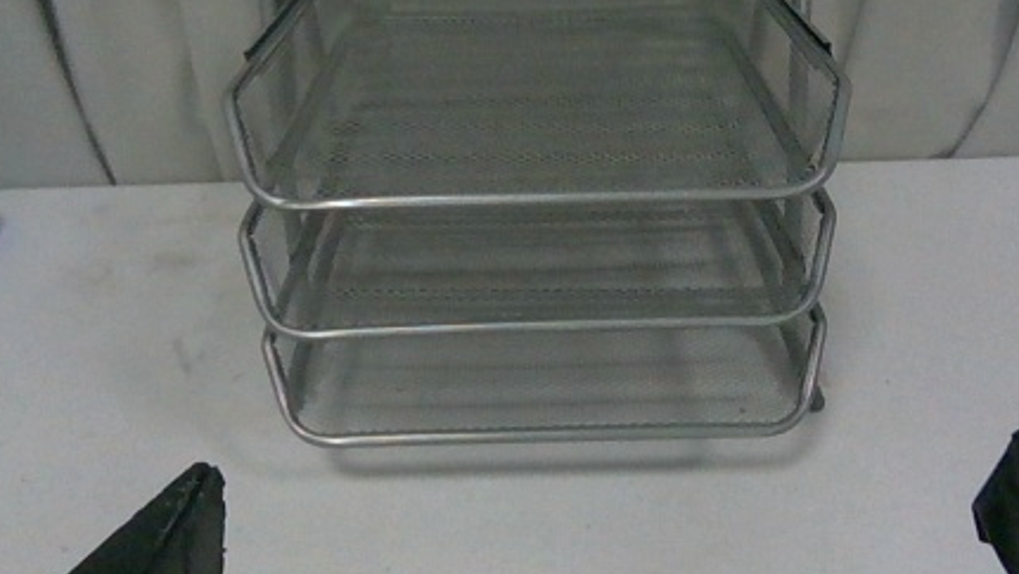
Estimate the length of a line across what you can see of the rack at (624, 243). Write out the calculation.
Physical size ≈ 24.5 cm
Edges: (239, 151), (840, 135)
Apparent size = √((840 − 239)² + (151 − 135)²) = 601 px
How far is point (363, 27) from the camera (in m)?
0.683
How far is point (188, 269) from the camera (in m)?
0.642
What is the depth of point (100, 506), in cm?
45.8
